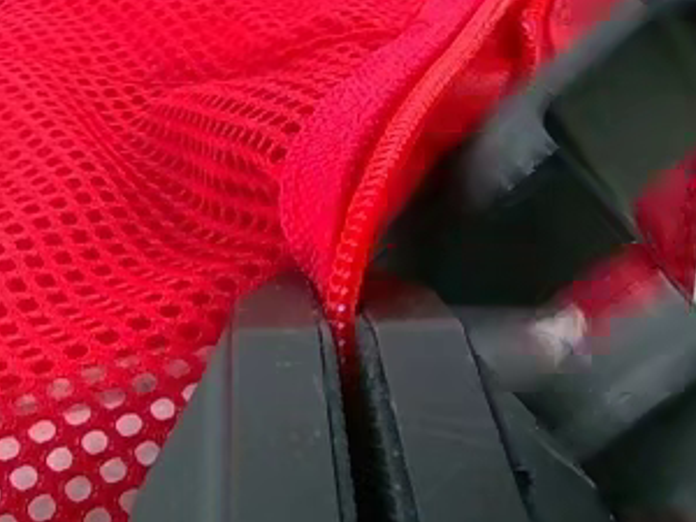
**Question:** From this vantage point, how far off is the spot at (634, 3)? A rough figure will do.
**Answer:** About 124mm

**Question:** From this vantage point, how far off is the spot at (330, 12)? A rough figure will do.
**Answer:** About 168mm

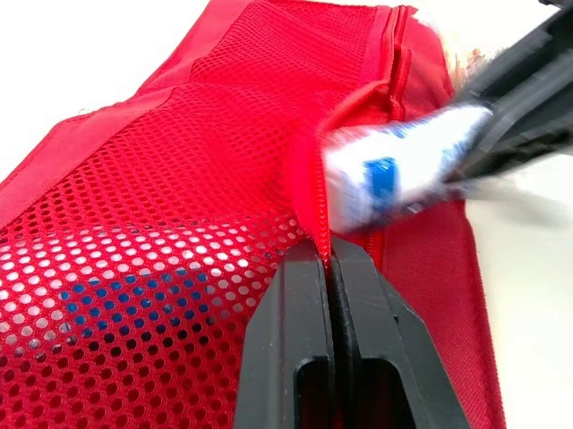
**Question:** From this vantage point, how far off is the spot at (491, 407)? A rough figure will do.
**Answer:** About 100mm

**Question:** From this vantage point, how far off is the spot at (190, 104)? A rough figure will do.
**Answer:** About 150mm

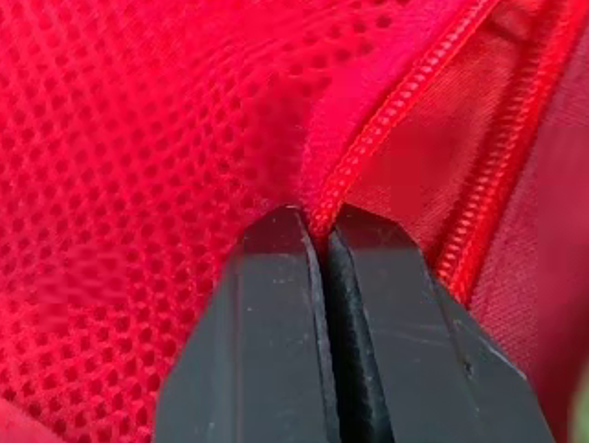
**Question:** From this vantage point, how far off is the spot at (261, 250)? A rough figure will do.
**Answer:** About 77mm

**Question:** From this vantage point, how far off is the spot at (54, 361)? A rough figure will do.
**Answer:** About 110mm

